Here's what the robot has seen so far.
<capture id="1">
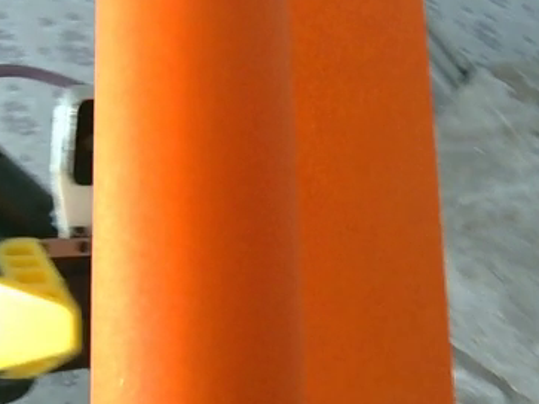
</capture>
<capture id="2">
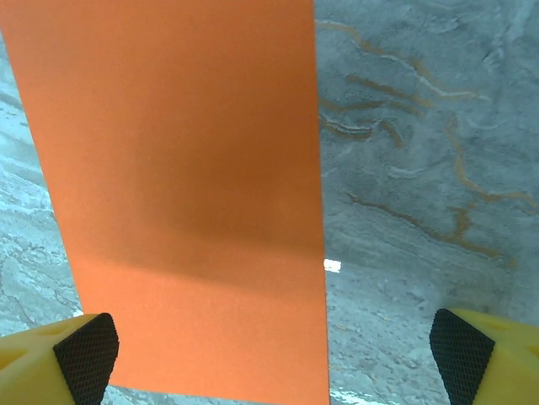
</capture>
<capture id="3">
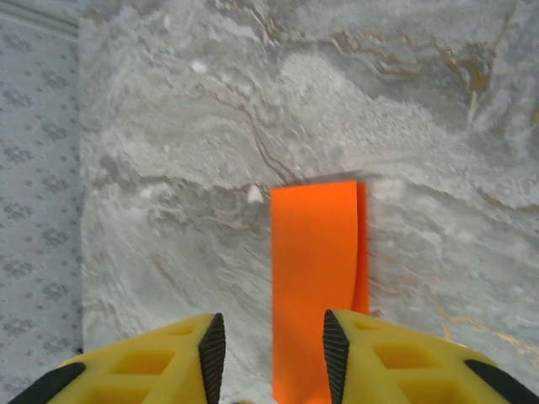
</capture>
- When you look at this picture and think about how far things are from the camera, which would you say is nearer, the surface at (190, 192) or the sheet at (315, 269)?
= sheet at (315, 269)
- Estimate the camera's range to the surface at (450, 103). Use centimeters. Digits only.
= 20.1
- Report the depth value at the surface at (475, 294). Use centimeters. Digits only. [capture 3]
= 19.2
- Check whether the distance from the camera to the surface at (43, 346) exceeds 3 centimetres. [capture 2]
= yes
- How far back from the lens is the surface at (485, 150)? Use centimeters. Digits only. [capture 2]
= 8.2
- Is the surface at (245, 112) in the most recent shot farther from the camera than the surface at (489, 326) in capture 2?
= yes
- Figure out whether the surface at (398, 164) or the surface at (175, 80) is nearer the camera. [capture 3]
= surface at (398, 164)
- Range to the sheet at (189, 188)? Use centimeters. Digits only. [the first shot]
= 5.8
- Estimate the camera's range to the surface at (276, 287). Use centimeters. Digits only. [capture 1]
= 6.0
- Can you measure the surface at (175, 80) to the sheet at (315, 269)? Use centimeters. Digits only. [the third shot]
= 30.8
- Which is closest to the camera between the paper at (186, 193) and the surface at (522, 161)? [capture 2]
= surface at (522, 161)
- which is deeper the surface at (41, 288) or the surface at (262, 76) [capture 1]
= surface at (41, 288)
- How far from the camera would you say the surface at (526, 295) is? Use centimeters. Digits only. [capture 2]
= 9.0
